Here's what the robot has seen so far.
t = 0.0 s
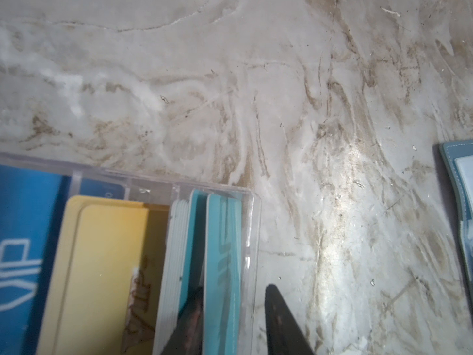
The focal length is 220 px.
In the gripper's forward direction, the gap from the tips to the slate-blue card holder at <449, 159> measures 10 cm.
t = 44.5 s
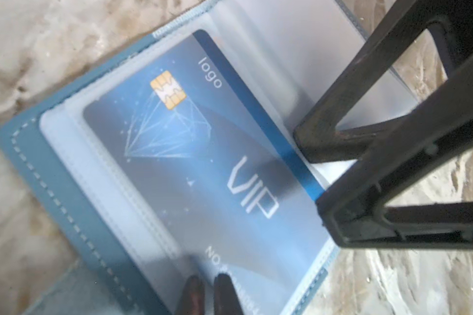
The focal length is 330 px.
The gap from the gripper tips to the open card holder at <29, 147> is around 6 cm.
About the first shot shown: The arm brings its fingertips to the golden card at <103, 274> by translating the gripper 4 cm left, 2 cm up and 1 cm back.
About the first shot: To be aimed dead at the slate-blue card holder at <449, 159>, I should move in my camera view up.
